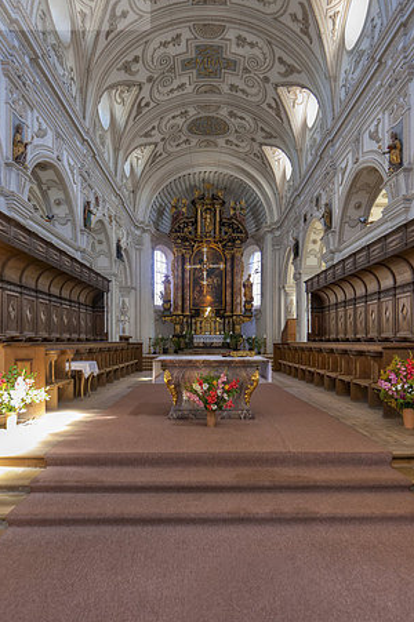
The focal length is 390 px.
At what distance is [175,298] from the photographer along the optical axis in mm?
22122

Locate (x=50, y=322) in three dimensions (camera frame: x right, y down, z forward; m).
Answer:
(-4.18, 0.34, 10.64)

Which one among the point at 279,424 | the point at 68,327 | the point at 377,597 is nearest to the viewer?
the point at 377,597

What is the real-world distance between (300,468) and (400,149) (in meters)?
7.68

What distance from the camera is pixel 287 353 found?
13322 millimetres

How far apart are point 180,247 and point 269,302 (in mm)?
6041

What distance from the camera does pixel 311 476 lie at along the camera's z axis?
329cm

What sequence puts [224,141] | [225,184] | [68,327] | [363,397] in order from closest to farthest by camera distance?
[363,397] < [68,327] < [224,141] < [225,184]

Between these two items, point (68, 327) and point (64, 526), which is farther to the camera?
point (68, 327)

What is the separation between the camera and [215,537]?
2.63m

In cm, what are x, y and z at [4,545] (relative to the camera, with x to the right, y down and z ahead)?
(-136, 158, 255)

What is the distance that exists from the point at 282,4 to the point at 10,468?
14.9 m

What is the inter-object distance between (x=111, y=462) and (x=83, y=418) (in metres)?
1.96

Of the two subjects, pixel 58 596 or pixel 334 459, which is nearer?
pixel 58 596

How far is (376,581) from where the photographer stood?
83.7 inches

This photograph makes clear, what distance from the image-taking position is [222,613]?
1904mm

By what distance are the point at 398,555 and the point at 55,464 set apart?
2.93 metres

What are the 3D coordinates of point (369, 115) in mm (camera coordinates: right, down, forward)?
(4107, -4899, 10221)

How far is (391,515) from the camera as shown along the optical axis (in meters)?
2.79

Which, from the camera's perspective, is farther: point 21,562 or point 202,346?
point 202,346

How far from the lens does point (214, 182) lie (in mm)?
24959

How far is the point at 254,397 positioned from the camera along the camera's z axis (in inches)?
290

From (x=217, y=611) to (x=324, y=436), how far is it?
8.49 ft
